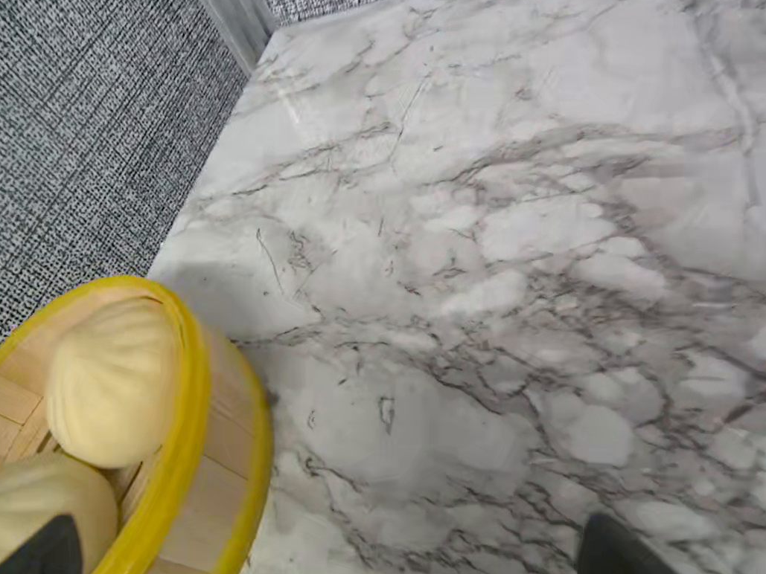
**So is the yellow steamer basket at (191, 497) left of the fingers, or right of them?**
To grasp the yellow steamer basket at (191, 497), the jaws have to slide left.

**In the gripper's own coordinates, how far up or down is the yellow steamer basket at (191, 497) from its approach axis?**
The gripper's vertical error to the yellow steamer basket at (191, 497), expressed in its own frame, is 2.3 in down.

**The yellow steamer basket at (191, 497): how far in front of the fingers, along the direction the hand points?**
Ignoring sideways offset, the yellow steamer basket at (191, 497) is ahead of the fingertips along the gripper's pointing direction by 2.2 in.

